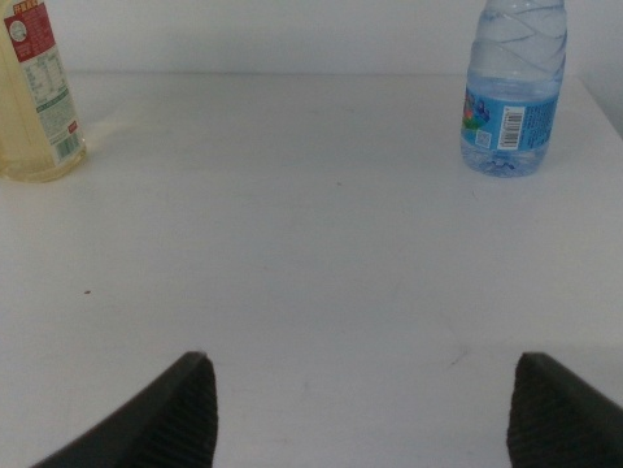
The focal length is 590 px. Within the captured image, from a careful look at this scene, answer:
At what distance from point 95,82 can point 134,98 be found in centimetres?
6.4

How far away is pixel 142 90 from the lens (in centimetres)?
59.4

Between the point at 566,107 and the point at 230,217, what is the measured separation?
0.34 m

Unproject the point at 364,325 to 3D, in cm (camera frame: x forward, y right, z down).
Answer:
(31.7, 2.8, 5.0)

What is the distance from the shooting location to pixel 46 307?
1.120 feet

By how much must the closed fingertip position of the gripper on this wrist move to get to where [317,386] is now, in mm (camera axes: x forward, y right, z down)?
(166, -8, 42)

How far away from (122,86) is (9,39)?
21.2cm

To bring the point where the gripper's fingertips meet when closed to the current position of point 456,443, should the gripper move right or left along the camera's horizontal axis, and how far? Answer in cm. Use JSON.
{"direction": "right", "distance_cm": 5.2}

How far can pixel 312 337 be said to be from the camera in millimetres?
311

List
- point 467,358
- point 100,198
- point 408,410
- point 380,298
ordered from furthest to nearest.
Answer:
point 100,198 → point 380,298 → point 467,358 → point 408,410

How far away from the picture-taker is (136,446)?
8.1cm

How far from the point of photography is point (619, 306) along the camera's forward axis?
0.32 meters

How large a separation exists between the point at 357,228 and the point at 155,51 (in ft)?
1.18

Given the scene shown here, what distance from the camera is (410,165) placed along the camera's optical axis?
45.8 cm

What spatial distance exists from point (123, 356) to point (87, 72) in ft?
1.41

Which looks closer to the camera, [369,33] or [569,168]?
[569,168]

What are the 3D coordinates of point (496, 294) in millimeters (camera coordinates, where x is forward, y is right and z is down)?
(331, 105, 34)

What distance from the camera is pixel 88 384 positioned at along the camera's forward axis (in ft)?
0.96

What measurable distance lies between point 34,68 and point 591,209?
1.285 feet

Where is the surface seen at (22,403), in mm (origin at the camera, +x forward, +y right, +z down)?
(286, -137, 80)

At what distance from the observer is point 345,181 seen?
0.44 m

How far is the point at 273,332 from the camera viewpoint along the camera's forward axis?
1.039 feet

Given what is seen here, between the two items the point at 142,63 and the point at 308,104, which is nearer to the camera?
the point at 308,104

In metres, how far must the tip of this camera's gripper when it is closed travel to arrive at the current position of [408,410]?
0.16

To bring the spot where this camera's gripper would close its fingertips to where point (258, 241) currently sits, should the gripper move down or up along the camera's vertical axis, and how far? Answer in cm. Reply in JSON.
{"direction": "up", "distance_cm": 2.7}

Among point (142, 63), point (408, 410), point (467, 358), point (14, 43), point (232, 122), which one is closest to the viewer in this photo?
point (408, 410)

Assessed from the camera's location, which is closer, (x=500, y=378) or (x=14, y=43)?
(x=500, y=378)
